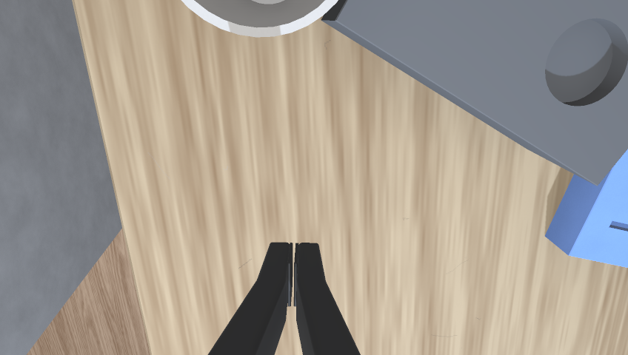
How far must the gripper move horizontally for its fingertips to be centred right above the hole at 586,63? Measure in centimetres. ~15 centimetres
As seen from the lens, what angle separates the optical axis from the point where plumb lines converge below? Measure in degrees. ~20°
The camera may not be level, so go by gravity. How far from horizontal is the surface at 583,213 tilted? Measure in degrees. ~90°
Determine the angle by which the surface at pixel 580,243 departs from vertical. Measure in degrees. ~89°
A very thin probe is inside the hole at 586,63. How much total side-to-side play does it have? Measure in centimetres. ~4 centimetres
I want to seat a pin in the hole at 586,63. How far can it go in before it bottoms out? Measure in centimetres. ~1 centimetre
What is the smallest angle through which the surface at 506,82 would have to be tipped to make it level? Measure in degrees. ~0°
